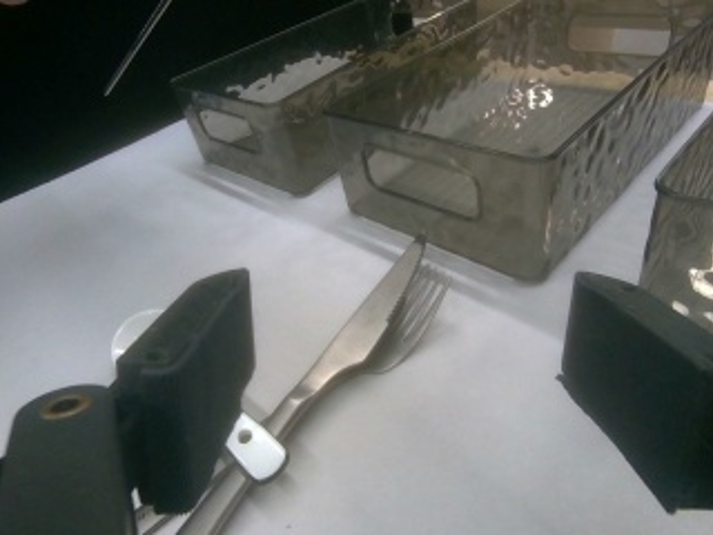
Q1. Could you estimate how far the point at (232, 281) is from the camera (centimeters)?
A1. ~9.1 centimeters

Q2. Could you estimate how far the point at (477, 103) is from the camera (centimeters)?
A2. ~41.4 centimeters

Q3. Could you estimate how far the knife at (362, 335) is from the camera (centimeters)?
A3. ~23.6 centimeters

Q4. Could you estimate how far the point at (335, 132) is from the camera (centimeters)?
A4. ~30.2 centimeters

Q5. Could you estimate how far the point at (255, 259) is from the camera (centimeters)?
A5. ~32.7 centimeters

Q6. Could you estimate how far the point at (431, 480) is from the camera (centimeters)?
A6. ~19.1 centimeters

